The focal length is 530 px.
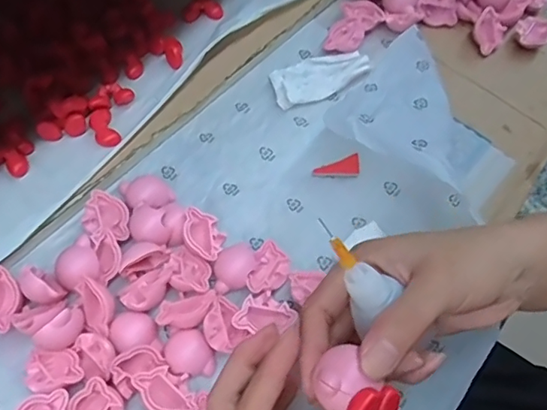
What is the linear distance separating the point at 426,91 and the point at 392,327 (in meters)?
0.207

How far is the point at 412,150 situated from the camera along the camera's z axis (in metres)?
0.325

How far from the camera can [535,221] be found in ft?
0.889

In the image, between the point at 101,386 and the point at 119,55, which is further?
the point at 119,55

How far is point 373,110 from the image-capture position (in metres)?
0.351

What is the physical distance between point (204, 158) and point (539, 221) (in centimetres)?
21.9

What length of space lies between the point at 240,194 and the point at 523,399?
29.0cm

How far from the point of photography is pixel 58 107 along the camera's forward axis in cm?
35.9

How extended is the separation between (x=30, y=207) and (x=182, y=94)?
129 millimetres

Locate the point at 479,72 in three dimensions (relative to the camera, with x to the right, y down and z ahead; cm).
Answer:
(16.9, -10.9, 43.9)

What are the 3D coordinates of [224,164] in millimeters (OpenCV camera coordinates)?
(-35, -28, 378)

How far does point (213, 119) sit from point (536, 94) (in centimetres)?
26.2

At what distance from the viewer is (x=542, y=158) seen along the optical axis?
40.8 centimetres

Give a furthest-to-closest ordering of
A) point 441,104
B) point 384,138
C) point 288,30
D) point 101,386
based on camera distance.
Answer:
1. point 288,30
2. point 441,104
3. point 384,138
4. point 101,386

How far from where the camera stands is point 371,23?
1.436 feet

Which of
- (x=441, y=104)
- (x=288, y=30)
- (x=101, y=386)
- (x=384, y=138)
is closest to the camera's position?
(x=101, y=386)

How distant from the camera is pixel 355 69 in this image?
0.418 metres

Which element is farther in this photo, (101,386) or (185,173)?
(185,173)

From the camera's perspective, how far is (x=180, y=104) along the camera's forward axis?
1.263 ft

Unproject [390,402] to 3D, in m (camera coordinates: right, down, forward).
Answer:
(0.048, 0.080, 0.218)

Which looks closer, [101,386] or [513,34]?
[101,386]

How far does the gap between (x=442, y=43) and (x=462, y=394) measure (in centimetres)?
28.6

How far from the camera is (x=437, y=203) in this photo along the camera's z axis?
1.217 ft
